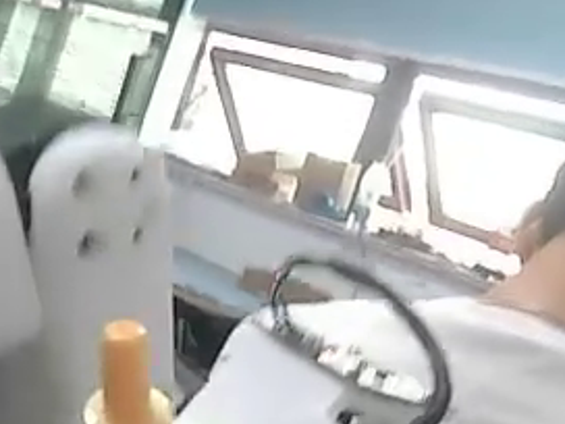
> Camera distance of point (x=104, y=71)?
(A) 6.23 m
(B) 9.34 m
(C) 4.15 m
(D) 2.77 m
(C)
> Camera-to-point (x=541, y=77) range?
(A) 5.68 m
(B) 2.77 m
(B)
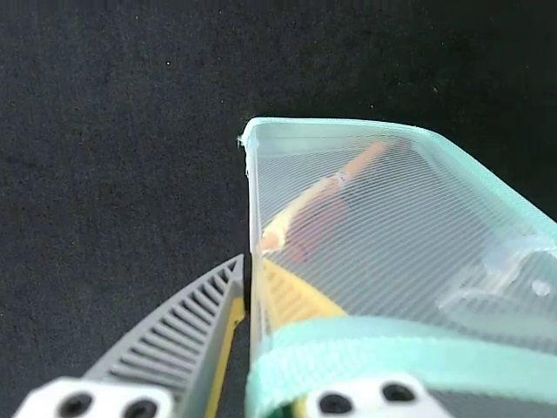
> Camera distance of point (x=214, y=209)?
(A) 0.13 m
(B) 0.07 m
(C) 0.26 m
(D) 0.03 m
(C)
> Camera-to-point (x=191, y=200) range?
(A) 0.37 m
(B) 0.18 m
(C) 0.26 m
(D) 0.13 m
(C)
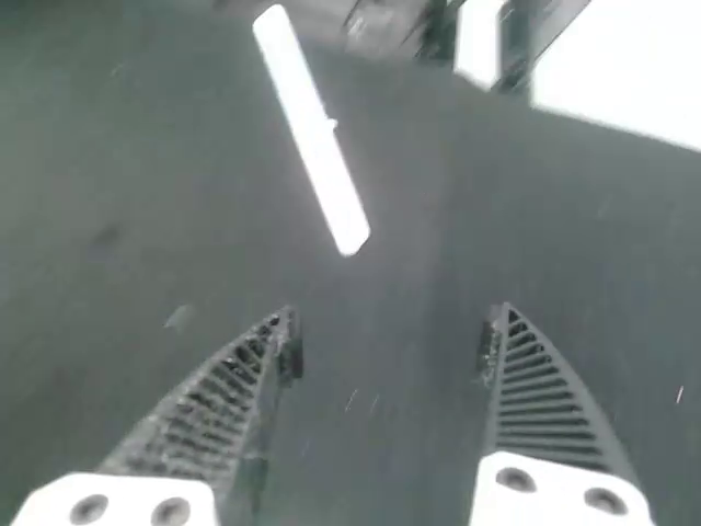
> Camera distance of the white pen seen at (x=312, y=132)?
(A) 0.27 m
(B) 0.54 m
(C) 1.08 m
(A)
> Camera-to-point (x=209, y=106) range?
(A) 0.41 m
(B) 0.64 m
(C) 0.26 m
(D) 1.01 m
(C)
